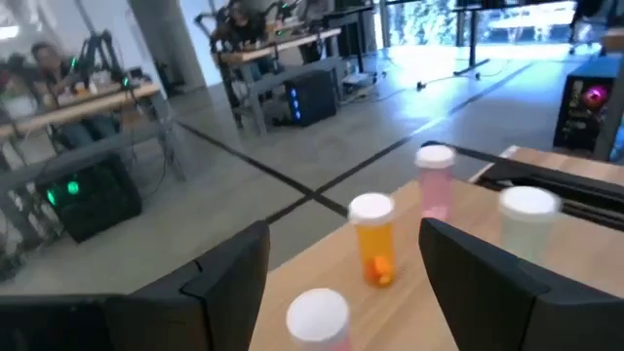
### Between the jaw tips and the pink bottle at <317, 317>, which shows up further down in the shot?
The pink bottle at <317, 317>.

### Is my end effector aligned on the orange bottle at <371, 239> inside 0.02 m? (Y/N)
N.

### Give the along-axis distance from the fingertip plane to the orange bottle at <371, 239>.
About 0.07 m.

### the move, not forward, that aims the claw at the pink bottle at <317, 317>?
Left: 0.01 m, then down: 0.04 m.

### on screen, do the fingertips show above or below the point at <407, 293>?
Above.

